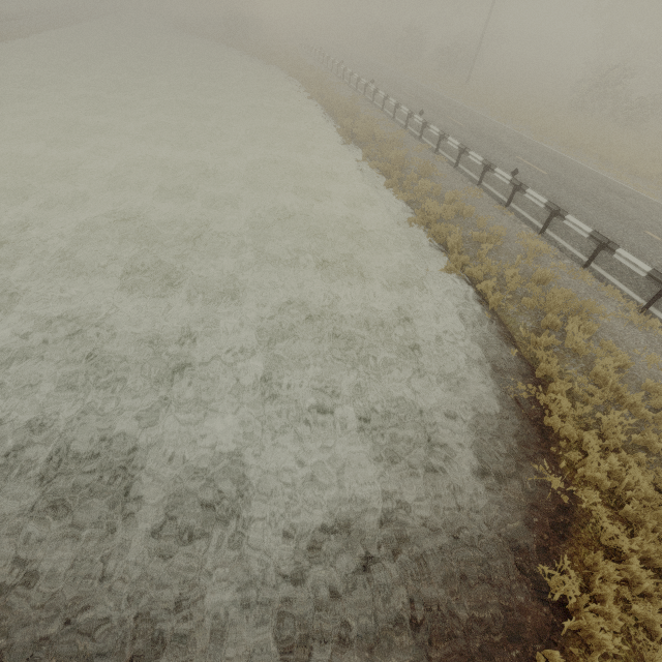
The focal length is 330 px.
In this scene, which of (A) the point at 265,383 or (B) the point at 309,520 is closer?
(B) the point at 309,520

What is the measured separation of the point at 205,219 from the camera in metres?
11.4

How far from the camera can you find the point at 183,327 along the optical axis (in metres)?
7.68

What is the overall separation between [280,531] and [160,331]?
5.04 metres

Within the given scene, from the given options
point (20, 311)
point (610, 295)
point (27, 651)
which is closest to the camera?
point (27, 651)

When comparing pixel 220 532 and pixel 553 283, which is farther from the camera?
pixel 553 283

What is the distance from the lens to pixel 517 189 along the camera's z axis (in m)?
12.2

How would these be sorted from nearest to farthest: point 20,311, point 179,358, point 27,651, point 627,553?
point 27,651
point 627,553
point 179,358
point 20,311

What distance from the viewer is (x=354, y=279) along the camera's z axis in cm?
961

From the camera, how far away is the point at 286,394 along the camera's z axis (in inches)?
260

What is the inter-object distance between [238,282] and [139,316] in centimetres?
254

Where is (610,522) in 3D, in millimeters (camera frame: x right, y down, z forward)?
(4375, 3000, 5176)

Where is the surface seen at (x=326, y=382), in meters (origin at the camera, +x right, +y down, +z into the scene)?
(-0.10, 1.07, 6.89)

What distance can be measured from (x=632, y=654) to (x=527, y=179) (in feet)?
51.1

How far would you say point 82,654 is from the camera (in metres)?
3.80

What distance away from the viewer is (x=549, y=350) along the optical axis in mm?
7590

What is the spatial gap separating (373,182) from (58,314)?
12.4 metres

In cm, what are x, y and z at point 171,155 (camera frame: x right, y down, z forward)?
(-736, -808, 1525)

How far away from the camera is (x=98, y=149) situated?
15.1 m
